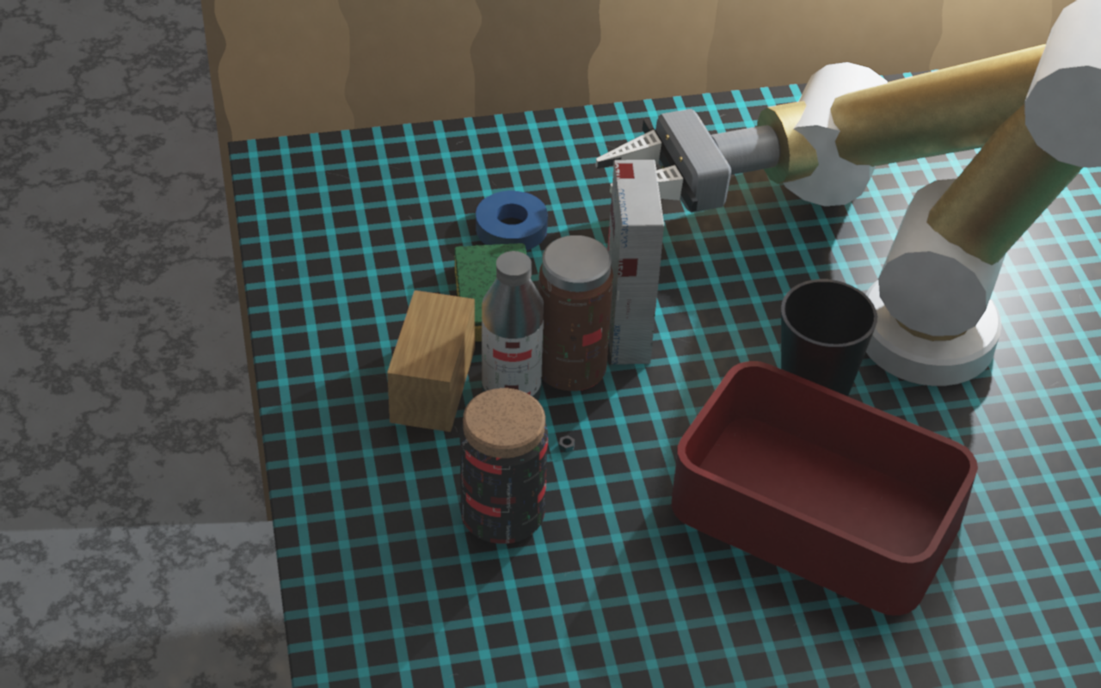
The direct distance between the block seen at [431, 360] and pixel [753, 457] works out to 0.30 m.
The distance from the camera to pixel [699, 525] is 1.59 m.
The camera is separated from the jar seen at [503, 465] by 1.50 m.
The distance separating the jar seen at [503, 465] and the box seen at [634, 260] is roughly 0.25 m.
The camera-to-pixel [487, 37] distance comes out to 2.07 m.
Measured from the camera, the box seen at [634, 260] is 1.63 m away.
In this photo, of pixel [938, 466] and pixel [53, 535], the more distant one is pixel [53, 535].
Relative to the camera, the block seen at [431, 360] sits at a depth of 1.63 m.
